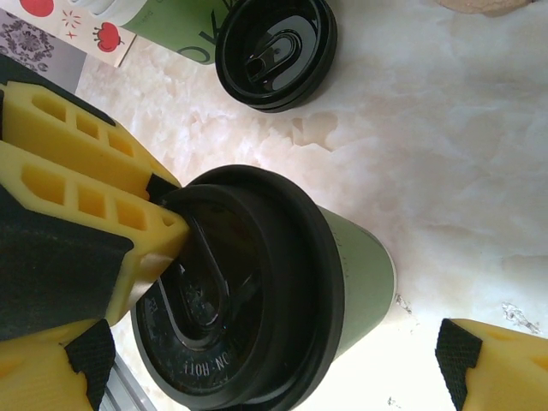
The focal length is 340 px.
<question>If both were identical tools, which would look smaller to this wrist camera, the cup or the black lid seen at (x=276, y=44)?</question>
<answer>the black lid</answer>
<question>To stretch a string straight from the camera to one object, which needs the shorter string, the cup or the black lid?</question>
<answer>the cup</answer>
